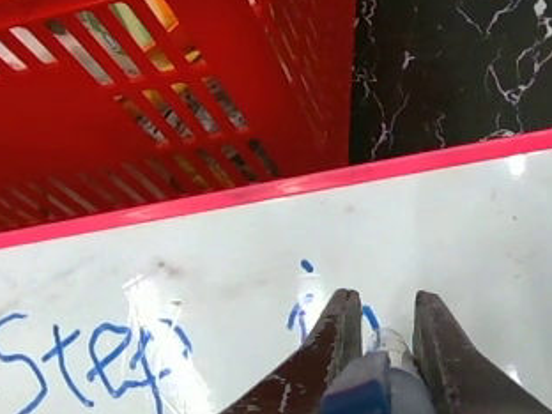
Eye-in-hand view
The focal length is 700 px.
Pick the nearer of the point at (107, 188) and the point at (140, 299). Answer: Going with the point at (140, 299).
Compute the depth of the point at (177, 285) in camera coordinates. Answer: Somewhere near 24.4 cm.
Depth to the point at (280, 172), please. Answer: Looks like 38.4 cm.
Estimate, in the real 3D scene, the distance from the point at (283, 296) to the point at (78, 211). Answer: ~24.6 cm
